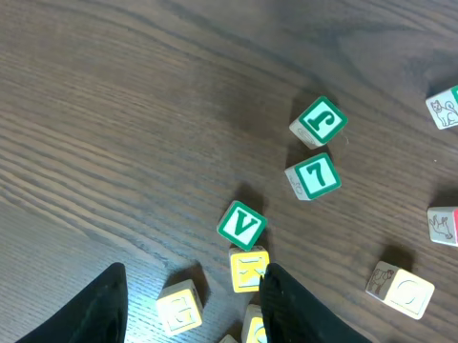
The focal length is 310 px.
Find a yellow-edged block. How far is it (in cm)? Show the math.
Position in the image: (249, 262)
Edge pixels: (248, 251), (252, 291)
Apparent size = √((252 - 248)² + (291 - 251)²) = 40 px
Actual size ≈ 3.1 cm
Depth = focal length · actual size / apparent size = 310 · 3.1 / 40 = 24.0 cm
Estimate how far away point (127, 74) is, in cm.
29.6
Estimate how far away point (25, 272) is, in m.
0.28
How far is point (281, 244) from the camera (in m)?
0.27
